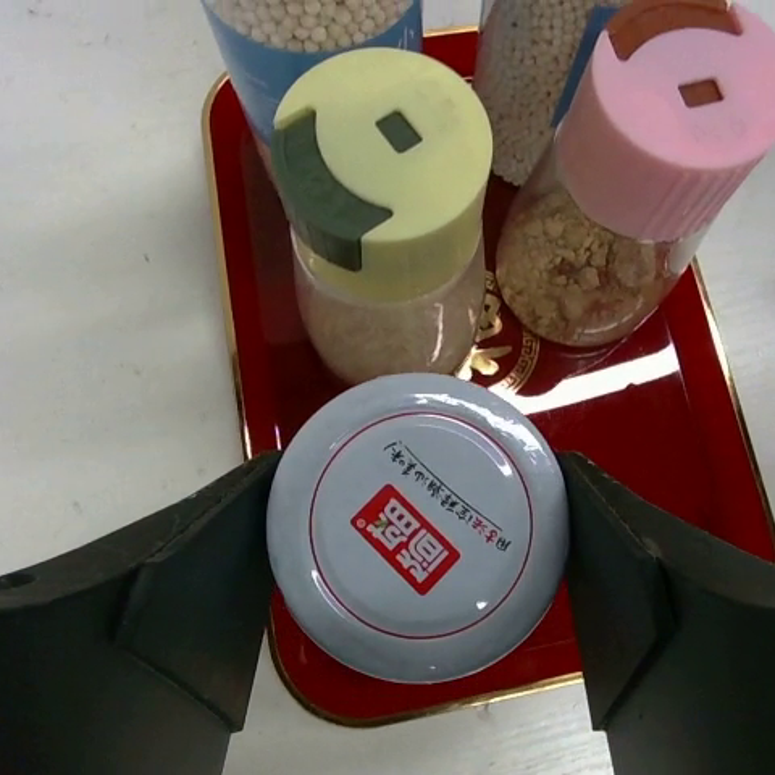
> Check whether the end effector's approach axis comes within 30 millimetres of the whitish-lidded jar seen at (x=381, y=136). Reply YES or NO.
NO.
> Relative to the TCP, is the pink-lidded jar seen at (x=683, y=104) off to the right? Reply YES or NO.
YES.
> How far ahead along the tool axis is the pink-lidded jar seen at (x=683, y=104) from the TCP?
5.5 centimetres.
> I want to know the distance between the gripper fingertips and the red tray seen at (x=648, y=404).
11.7 centimetres.
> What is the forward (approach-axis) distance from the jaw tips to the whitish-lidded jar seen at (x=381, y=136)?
4.3 centimetres.
